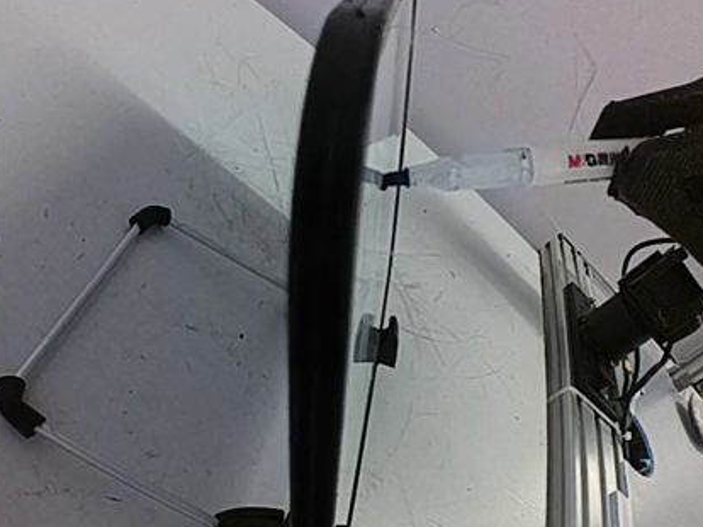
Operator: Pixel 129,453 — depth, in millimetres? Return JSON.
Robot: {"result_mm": 219}
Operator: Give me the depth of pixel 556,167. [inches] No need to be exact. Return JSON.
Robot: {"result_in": 5}
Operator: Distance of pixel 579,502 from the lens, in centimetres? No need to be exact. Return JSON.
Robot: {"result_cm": 40}
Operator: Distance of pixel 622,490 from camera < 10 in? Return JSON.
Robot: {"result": false}
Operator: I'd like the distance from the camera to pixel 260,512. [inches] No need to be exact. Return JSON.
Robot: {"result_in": 9}
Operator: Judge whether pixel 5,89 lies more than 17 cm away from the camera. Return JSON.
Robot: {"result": true}
